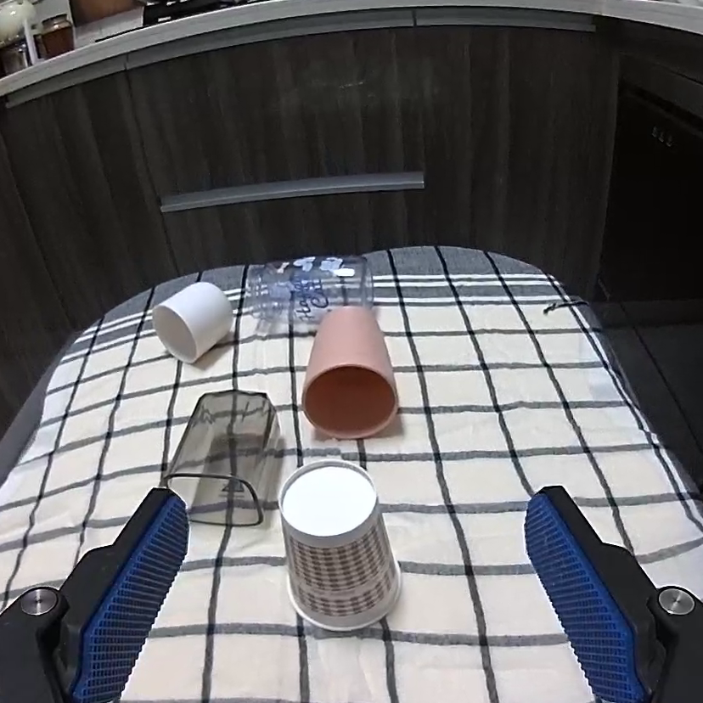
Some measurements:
If this image were rotated 180 degrees, on which side of the checked paper cup at [339, 550] would the white cup at [194, 320] be, left or right?
right
In OpenGL-style texture coordinates with v = 0 at the bottom of the image, which has the greater v, the pink cup at [350, 385] or the checked paper cup at [339, 550]?
the pink cup
If this photo were flipped vertically, which side would the white cup at [194, 320] be on, right or left?
left
To make the white cup at [194, 320] as far from the camera as the checked paper cup at [339, 550], which way would the white cup at [194, 320] need to move, away from the camera or toward the camera?
toward the camera
Using the usual image convention with the origin at the top-left corner, which has a smaller row index: the pink cup at [350, 385] or the checked paper cup at [339, 550]?
the pink cup
